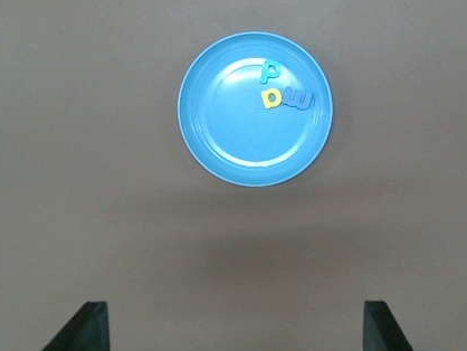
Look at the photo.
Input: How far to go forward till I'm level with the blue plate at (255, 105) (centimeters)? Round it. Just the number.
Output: 41
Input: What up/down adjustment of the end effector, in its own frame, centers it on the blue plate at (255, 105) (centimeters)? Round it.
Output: up by 8
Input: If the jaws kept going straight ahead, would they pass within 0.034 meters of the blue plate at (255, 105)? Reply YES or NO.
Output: NO
